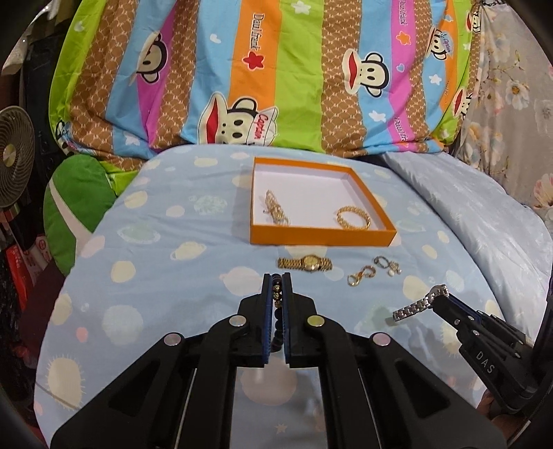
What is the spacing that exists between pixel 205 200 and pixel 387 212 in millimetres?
325

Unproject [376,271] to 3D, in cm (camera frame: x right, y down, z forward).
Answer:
(13.0, 6.2, 24.9)

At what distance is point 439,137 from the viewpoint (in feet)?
2.549

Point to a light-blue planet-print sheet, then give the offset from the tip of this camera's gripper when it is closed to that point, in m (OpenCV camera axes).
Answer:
(156,242), offset (-0.154, -0.012, 0.110)

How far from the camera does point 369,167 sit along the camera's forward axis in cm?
53.7

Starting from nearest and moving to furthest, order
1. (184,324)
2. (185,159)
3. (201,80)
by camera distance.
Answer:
(184,324) < (185,159) < (201,80)

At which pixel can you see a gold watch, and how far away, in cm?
(305, 263), 24.5 cm

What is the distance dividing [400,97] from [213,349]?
896 millimetres

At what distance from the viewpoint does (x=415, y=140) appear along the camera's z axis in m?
0.655

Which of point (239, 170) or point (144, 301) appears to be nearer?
point (144, 301)

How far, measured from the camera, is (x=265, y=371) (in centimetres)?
15.0

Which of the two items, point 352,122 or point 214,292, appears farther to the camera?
point 352,122

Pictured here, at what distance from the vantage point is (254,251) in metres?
0.254

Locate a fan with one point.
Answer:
[14,159]

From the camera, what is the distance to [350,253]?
26.7cm

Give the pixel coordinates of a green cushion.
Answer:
(74, 204)

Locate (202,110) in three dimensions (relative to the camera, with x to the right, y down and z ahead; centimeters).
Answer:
(-20.2, -30.8, 49.2)

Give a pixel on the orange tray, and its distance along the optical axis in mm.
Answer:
(321,238), 263 mm

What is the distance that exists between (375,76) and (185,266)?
800 millimetres

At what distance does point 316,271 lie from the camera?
0.795 feet

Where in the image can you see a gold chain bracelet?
(353, 218)

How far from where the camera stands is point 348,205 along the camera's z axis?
0.361 m

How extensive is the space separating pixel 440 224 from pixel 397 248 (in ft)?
0.631
